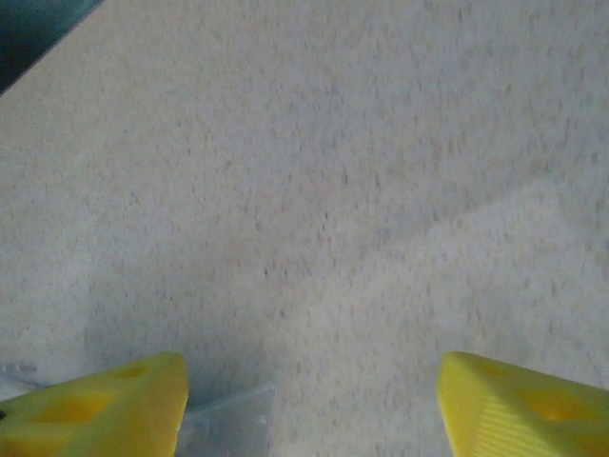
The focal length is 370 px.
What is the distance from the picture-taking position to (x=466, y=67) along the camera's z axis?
9.30 inches

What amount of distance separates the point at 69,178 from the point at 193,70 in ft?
0.588

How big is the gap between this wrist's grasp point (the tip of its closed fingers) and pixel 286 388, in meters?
0.171

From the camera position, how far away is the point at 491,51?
23.2 cm

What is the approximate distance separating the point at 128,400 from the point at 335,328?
18.5 cm

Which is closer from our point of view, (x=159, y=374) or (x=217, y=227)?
(x=159, y=374)

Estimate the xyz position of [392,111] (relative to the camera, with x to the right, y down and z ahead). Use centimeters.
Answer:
(5.9, -8.2, 25.2)

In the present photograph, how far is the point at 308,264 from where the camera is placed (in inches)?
10.16

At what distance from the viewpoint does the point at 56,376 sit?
0.346 metres

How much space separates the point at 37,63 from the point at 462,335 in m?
0.561

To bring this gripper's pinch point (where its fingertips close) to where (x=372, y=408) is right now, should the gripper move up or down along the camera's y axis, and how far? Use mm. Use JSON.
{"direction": "down", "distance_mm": 72}

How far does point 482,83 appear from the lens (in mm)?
230

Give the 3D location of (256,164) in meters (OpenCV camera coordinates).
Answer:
(-0.039, -0.053, 0.291)

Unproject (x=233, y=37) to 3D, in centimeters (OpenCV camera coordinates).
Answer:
(-6.4, -17.2, 32.6)

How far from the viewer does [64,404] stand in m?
0.070

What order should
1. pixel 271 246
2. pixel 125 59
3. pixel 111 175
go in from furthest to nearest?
pixel 125 59 > pixel 111 175 > pixel 271 246

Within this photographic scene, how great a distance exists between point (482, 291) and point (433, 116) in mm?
114

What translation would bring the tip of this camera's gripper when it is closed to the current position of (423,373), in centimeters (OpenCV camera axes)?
(6.7, 4.7, 12.2)

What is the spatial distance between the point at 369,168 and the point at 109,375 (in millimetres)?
207

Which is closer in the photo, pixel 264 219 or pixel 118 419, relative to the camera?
pixel 118 419

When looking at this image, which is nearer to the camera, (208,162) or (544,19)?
(544,19)

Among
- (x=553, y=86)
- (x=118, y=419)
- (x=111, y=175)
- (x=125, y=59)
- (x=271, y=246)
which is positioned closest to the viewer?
(x=118, y=419)

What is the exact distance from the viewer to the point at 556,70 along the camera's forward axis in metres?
0.214

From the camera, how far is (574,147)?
0.668 feet

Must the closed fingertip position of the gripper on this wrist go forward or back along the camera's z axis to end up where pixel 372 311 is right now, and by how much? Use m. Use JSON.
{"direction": "forward", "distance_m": 0.141}

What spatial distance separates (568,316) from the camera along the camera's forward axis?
0.627 feet

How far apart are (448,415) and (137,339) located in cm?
28.8
